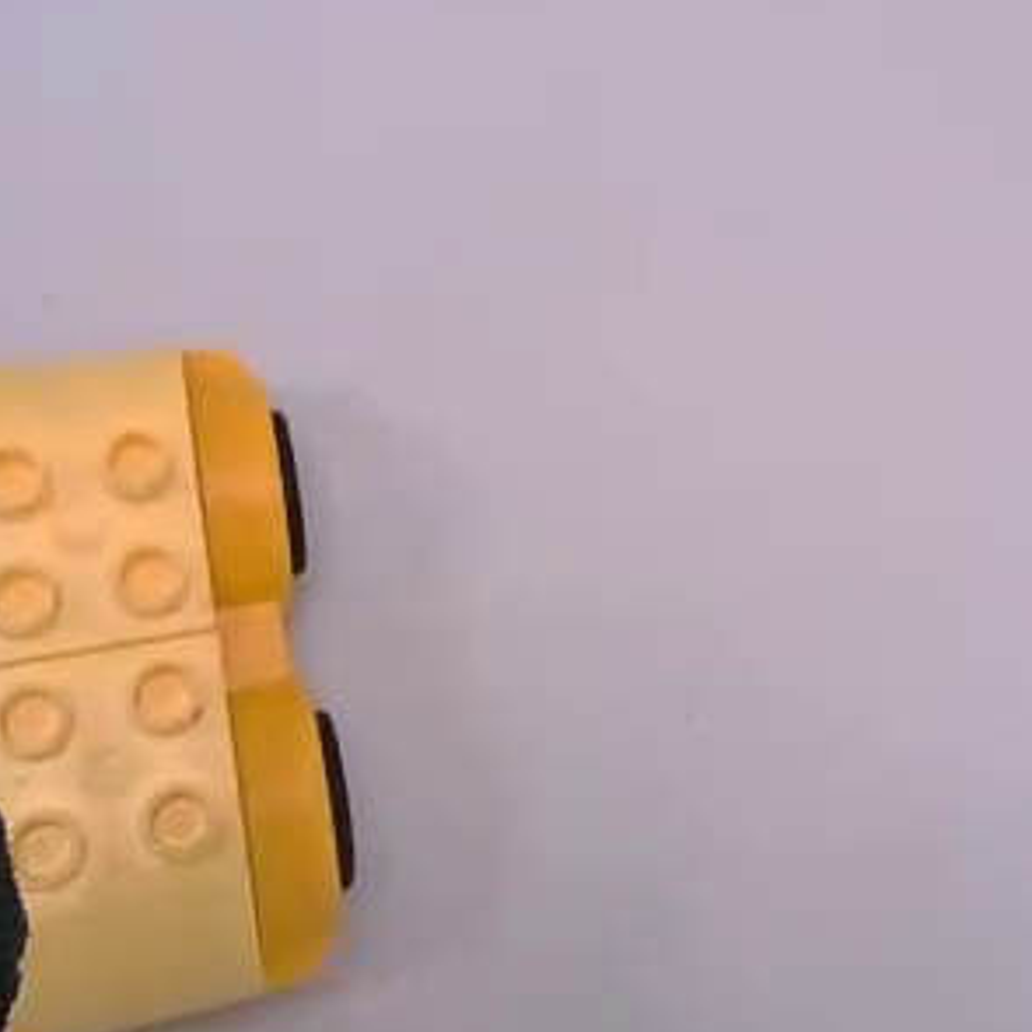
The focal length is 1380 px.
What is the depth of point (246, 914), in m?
0.18
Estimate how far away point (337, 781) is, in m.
0.20
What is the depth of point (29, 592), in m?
0.18
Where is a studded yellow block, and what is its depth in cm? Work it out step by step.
Location: (78, 540)
Edge pixels: (36, 369), (152, 1020)
Size in pixels = √((152 − 36)² + (1020 − 369)²) = 661 px
Physical size ≈ 8.8 cm
Depth = focal length × physical size / size in pixels = 1380 × 8.8 / 661 = 18.4 cm
